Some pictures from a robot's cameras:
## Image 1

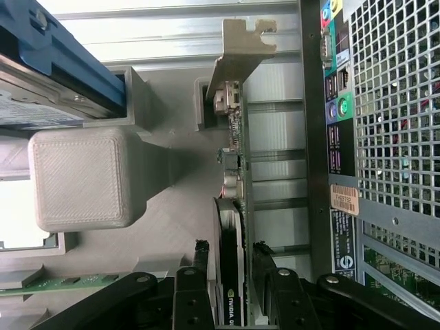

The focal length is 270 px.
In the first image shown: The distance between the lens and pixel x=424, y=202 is 11.4cm.
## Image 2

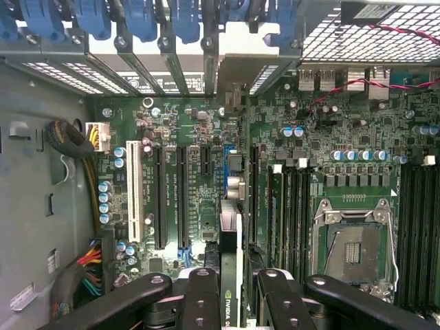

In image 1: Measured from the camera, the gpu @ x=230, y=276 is 14.0cm away.
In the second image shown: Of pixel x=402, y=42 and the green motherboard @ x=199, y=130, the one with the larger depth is the green motherboard @ x=199, y=130.
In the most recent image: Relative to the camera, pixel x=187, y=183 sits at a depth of 24.0cm.
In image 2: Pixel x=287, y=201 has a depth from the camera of 24.4cm.
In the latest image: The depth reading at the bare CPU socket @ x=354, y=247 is 25.1cm.
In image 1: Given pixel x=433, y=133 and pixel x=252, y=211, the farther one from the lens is pixel x=252, y=211.
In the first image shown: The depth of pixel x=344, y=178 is 18.1cm.
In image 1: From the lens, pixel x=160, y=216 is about 21.5cm away.
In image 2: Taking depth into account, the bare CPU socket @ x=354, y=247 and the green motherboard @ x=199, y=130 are 17.9cm apart.
